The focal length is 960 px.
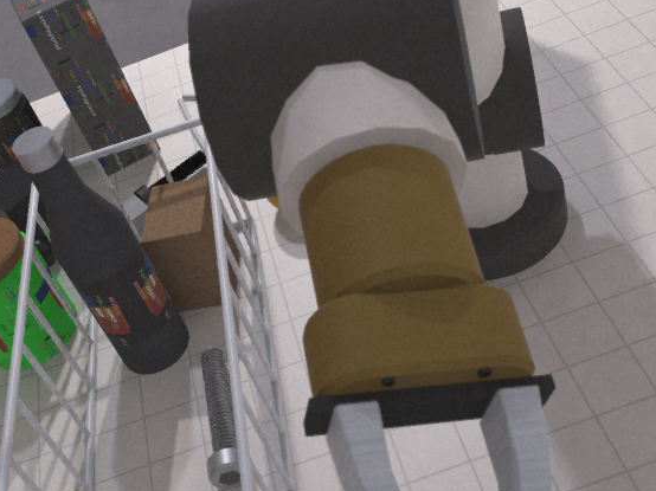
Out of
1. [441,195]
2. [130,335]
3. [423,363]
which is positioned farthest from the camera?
[130,335]

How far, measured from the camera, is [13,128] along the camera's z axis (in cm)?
98.4

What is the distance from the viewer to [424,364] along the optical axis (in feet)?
1.08

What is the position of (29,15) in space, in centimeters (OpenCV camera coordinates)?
(-27.5, -21.2, 86.9)

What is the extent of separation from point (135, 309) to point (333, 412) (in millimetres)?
439

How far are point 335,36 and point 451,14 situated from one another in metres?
0.05

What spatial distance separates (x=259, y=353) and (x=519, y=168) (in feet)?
0.80

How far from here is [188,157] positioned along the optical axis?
95.3 centimetres

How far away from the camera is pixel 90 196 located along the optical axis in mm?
690

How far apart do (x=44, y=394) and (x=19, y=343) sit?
15.1 centimetres

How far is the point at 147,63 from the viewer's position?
44.82 inches

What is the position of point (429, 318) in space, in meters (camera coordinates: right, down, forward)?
(0.035, 0.025, 0.338)

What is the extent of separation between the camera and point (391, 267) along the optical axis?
13.37 inches

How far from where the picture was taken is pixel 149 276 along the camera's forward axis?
745 millimetres

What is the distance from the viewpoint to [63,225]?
68.5 centimetres

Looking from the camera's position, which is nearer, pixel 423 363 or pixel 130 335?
pixel 423 363
